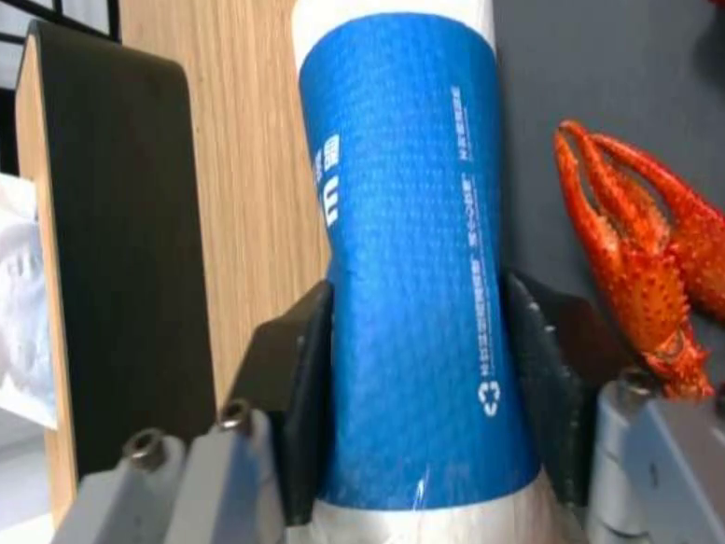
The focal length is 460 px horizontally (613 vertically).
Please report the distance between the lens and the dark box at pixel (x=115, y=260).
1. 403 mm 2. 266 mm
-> 2
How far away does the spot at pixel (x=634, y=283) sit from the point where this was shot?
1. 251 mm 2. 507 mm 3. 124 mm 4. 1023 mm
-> 3
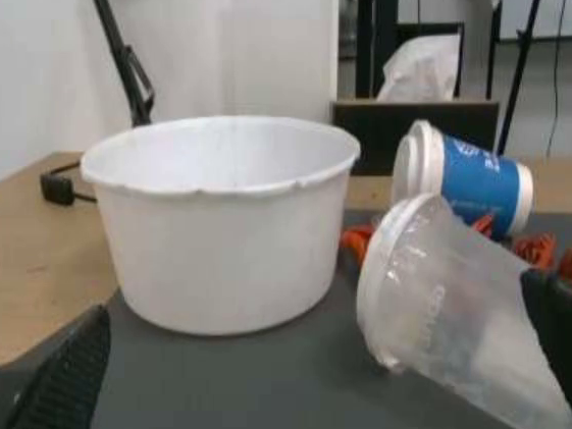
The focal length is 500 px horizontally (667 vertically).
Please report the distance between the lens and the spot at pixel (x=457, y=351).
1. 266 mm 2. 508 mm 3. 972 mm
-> 1
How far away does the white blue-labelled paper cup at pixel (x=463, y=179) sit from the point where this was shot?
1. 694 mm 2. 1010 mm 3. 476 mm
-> 3
